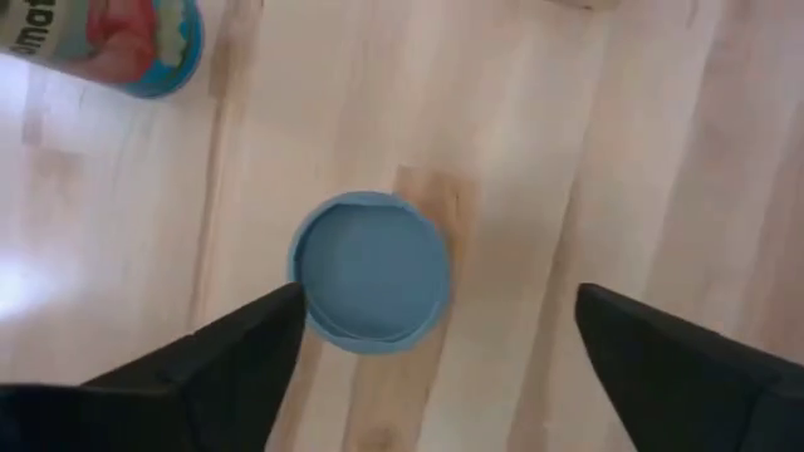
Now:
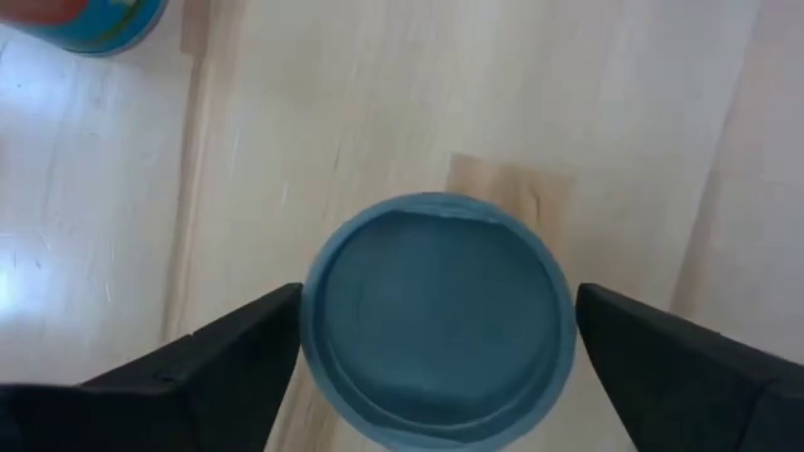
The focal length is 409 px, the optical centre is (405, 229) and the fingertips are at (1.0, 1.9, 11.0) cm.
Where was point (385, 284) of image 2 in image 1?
[342, 252]
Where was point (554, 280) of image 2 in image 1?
[446, 247]
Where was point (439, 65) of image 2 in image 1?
[389, 101]
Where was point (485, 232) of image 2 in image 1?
[397, 217]
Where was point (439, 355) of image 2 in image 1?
[376, 298]
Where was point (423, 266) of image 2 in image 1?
[366, 240]
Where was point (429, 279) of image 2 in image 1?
[369, 248]
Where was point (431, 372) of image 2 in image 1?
[373, 307]
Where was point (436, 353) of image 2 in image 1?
[375, 296]
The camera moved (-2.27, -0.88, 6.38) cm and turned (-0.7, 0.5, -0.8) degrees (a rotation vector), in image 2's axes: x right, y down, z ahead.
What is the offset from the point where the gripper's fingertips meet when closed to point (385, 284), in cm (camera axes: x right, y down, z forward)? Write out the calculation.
Same point in image 1: (342, 252)
Lens distortion: small
Without the rotation = (342, 252) rotated by (0.7, -0.5, 0.8) degrees = (338, 246)
Parallax in x = 338 - 385 = -47 px
Pixels from centre = 338 - 405 = -67 px
Depth = (focal length * move right - pixels from centre * move ahead) / parallax = (409 * (-2.27) - (-67) * 6.38) / (-47) = (-928.43 - (-427.46)) / (-47) = -500.97 / (-47) = 10.7 cm
Right of the camera = (x - centre x) * depth / focal length = (385 - 405) * 10.7 / 409 = -0.5 cm
Down from the camera = (y - centre y) * depth / focal length = (284 - 229) * 10.7 / 409 = 1.4 cm
Offset = (right, down, depth) - fingertips = (-0.5, 1.4, 10.7) - (1.0, 1.9, 11.0) = (-1.5, -0.5, -0.3) cm
Between the fingers? yes
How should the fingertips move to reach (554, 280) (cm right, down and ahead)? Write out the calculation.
Same point in image 1: (446, 247)
Lens distortion: small
Without the rotation = (446, 247) rotated by (0.7, -0.5, 0.8) degrees = (442, 243)
Parallax in x = 442 - 554 = -112 px
Pixels from centre = 442 - 405 = 37 px
Depth = (focal length * move right - pixels from centre * move ahead) / parallax = (409 * (-2.27) - 37 * 6.38) / (-112) = (-928.43 - 236.06) / (-112) = -1164.49 / (-112) = 10.4 cm
Right of the camera = (x - centre x) * depth / focal length = (554 - 405) * 10.4 / 409 = 3.8 cm
Down from the camera = (y - centre y) * depth / focal length = (280 - 229) * 10.4 / 409 = 1.3 cm
Offset = (right, down, depth) - fingertips = (3.8, 1.3, 10.4) - (1.0, 1.9, 11.0) = (2.8, -0.6, -0.6) cm
Between the fingers? maybe
